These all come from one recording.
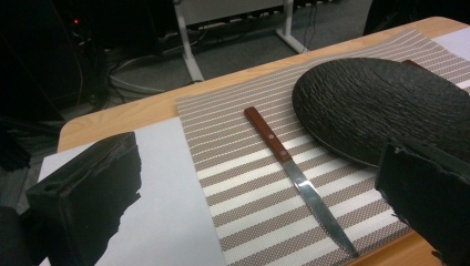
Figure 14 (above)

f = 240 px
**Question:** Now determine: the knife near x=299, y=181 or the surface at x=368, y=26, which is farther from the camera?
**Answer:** the surface at x=368, y=26

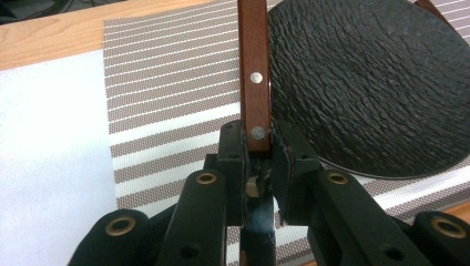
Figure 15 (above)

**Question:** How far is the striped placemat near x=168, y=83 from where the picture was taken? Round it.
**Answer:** ~0.23 metres

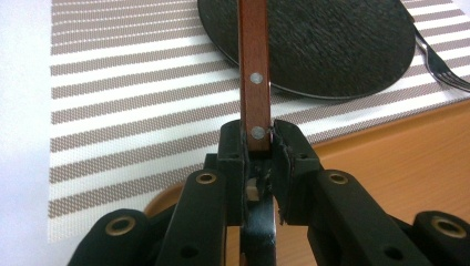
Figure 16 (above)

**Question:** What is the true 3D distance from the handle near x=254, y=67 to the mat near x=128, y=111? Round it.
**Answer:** ~0.13 metres

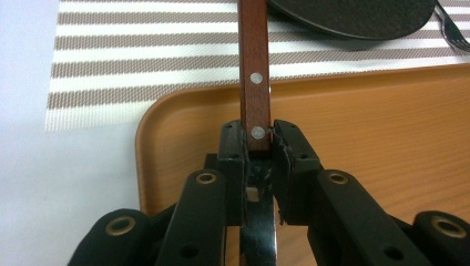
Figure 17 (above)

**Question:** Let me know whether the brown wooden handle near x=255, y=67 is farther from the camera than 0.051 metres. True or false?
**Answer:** true

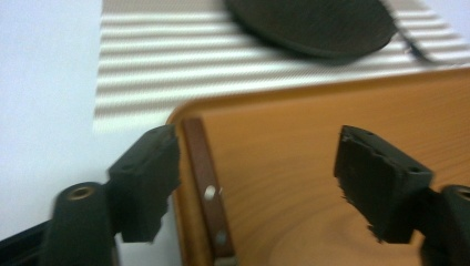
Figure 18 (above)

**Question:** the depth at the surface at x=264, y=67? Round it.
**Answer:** ~0.24 metres

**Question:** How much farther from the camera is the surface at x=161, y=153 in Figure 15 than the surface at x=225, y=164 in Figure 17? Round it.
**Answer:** 0.13 metres

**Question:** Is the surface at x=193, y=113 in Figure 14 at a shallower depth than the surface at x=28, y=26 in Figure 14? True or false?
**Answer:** true

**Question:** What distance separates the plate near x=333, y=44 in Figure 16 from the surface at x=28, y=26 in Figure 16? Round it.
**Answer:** ~0.28 metres

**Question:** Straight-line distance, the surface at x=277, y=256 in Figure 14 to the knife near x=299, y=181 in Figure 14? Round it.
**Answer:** ~0.08 metres

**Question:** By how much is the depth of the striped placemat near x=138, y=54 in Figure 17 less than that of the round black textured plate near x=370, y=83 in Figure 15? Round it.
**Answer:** 0.05 metres

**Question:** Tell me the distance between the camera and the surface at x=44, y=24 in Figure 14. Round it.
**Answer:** ~1.01 metres

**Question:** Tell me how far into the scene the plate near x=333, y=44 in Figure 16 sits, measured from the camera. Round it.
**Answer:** ~0.23 metres

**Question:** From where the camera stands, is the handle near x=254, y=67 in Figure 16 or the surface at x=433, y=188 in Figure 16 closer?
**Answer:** the handle near x=254, y=67 in Figure 16

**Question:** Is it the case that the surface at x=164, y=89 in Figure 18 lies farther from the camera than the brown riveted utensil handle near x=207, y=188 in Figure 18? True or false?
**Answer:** true

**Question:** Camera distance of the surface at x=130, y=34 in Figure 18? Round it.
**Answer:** ~0.24 metres

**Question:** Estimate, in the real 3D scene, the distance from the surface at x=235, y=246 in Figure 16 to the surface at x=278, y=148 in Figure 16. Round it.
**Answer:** ~0.09 metres

